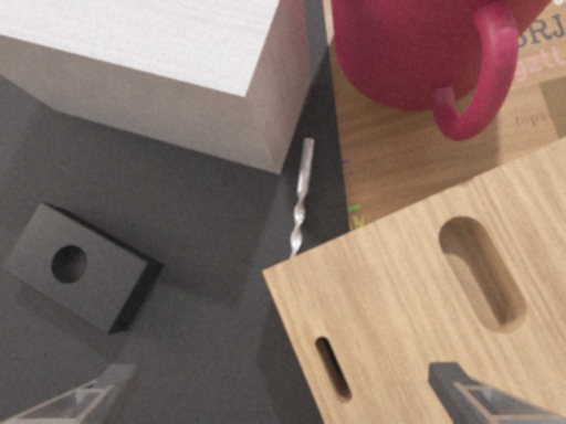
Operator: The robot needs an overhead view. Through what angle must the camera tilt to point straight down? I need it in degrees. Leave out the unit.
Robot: 13
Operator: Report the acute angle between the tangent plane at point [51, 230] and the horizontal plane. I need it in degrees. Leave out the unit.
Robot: 0
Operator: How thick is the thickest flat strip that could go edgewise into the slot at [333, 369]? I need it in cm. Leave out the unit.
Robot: 0.6
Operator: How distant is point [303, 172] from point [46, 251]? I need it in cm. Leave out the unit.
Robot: 13.2
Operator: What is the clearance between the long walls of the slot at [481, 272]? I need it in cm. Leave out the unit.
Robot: 1.8
